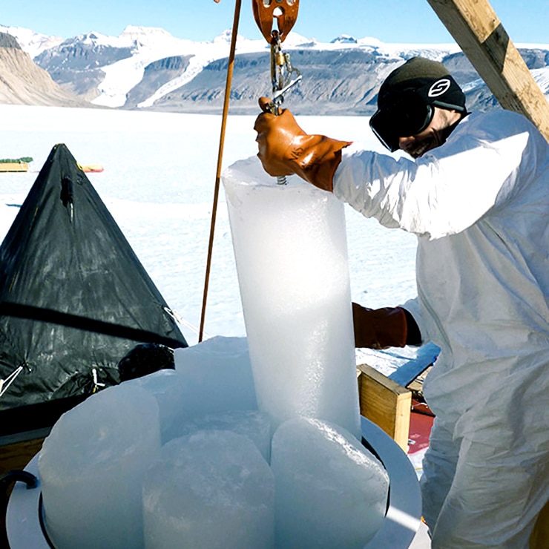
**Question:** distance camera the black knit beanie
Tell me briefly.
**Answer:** It's roughly 7.1 ft from the lens.

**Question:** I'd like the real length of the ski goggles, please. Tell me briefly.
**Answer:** Best guess, 0.6 ft.

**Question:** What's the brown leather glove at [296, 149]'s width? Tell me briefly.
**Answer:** 0.4 ft, roughly.

